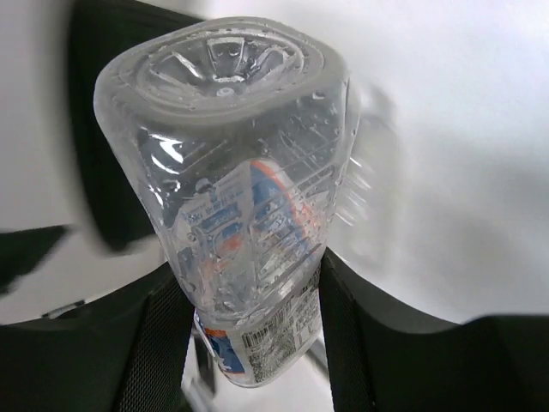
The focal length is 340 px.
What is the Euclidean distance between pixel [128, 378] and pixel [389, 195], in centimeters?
37.1 centimeters.

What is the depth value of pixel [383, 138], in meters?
0.395 meters.

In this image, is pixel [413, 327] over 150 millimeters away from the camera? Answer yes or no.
No.

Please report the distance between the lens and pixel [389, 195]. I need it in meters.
0.398 meters.

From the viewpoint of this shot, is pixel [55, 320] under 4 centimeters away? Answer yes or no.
No.

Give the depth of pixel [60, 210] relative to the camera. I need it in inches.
27.9 inches.

